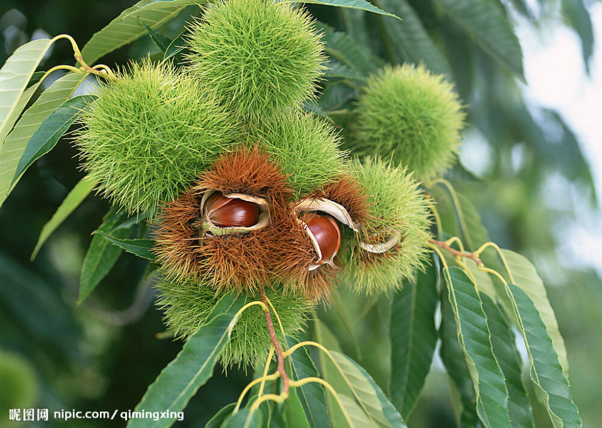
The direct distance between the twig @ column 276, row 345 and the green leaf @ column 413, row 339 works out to 14.3 centimeters.
